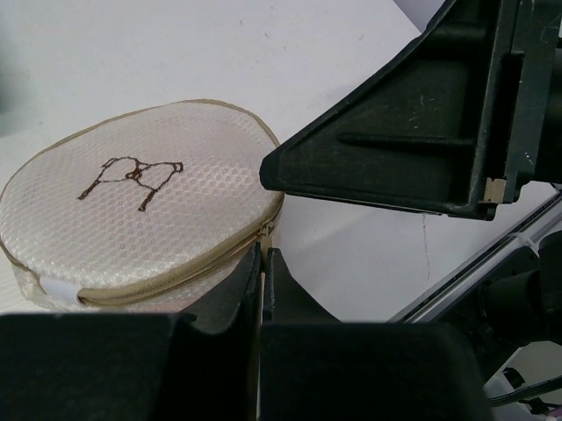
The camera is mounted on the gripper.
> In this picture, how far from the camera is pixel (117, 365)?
3.1 cm
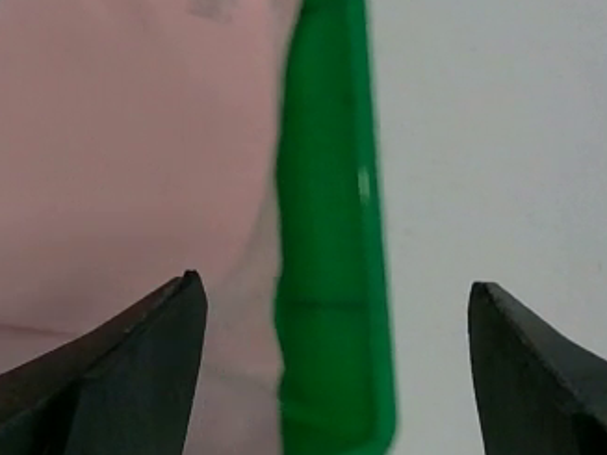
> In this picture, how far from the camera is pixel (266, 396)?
28.0 cm
